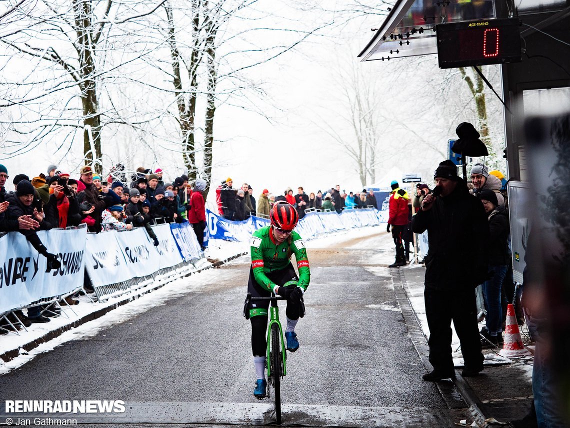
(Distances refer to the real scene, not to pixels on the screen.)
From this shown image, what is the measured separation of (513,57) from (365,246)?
19.5 meters

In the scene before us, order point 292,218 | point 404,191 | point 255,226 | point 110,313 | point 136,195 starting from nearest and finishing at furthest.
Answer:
point 292,218 → point 110,313 → point 136,195 → point 404,191 → point 255,226

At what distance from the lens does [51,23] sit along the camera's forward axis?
12.3m

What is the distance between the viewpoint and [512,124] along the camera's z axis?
852cm

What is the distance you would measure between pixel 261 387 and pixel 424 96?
27184 millimetres

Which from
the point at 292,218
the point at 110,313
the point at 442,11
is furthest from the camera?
the point at 110,313

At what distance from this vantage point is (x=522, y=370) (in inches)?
275

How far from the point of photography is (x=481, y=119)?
26547 millimetres

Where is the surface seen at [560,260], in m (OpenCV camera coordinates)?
(1.41, 0.24, 3.46)

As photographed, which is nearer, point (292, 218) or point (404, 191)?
point (292, 218)

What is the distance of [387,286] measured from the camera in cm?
1480

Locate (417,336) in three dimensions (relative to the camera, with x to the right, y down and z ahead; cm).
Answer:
(185, 171, 944)

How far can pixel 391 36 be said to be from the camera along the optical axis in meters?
8.75

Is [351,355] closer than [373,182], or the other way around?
[351,355]

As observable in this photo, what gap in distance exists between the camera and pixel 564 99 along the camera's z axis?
25.2 ft

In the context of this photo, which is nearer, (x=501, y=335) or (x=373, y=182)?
(x=501, y=335)

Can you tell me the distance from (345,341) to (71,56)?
475 inches

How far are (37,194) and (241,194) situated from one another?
52.5ft

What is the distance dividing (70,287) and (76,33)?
6.92 metres

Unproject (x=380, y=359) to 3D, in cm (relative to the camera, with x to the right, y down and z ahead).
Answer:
(114, 173, 808)

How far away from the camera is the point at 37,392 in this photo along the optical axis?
6672 millimetres

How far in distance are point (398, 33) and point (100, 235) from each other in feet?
22.1

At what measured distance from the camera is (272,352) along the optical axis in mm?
5922
